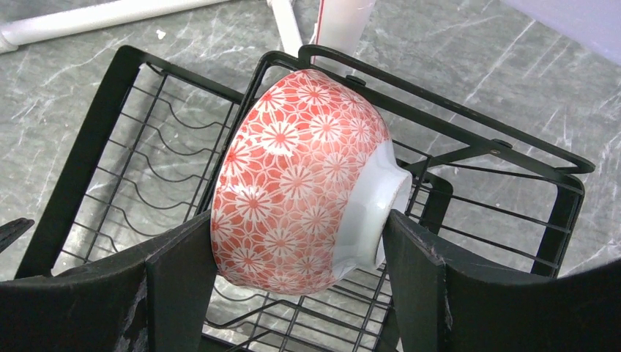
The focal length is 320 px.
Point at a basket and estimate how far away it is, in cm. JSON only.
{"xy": [136, 181], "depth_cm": 40.3}
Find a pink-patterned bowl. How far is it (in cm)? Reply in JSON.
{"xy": [311, 185], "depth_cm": 11.2}
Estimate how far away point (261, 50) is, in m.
0.425
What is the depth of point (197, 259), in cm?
10.7
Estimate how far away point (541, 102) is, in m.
0.455
